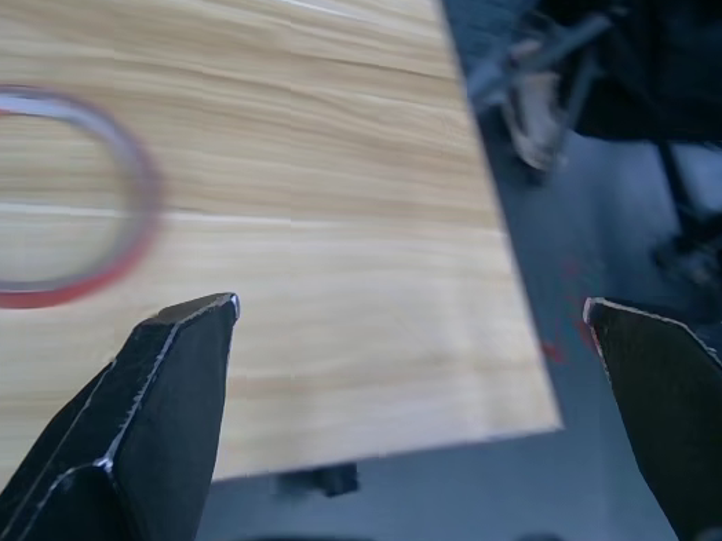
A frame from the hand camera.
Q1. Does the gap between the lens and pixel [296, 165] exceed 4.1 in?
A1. yes

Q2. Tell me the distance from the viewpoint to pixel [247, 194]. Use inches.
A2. around 9.0 in

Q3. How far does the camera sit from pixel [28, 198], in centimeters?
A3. around 19.0 cm

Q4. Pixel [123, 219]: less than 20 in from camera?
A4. yes

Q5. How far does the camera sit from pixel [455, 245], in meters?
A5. around 0.268 m

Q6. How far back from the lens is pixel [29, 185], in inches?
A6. around 7.6 in

